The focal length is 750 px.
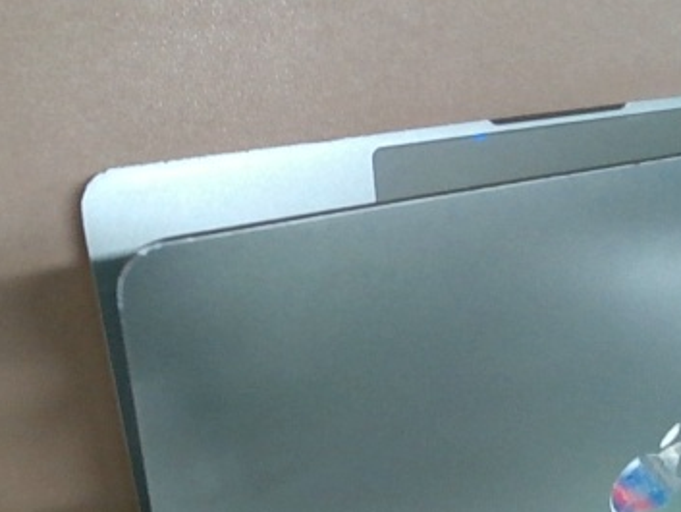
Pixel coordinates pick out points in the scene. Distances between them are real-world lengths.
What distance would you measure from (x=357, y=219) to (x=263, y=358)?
4.8cm

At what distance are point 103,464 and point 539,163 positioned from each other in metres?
0.17

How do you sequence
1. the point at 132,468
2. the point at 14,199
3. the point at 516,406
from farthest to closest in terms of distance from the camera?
1. the point at 516,406
2. the point at 132,468
3. the point at 14,199

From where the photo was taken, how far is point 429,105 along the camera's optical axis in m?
0.24

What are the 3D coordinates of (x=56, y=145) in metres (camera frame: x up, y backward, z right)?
(0.029, -0.194, -0.074)

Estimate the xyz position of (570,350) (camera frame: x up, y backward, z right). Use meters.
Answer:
(-0.032, -0.255, 0.078)

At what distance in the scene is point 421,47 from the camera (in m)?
0.23

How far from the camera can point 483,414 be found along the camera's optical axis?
24.6cm

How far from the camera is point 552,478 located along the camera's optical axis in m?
0.26

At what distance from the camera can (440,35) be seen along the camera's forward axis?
0.768ft

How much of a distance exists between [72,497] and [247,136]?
0.377ft

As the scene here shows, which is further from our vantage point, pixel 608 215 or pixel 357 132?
pixel 608 215

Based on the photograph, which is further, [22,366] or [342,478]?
[342,478]

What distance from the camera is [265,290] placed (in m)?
0.21

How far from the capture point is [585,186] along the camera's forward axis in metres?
0.24

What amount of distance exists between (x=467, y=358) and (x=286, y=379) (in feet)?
0.20

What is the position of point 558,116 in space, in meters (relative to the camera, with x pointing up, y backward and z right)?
(0.045, -0.251, 0.071)

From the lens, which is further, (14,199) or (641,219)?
(641,219)

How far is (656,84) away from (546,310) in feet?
0.30

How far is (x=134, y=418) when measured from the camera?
0.20 m

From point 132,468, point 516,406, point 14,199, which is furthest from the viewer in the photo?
point 516,406

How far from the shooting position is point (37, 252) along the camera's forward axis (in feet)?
0.64

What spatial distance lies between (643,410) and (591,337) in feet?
0.14
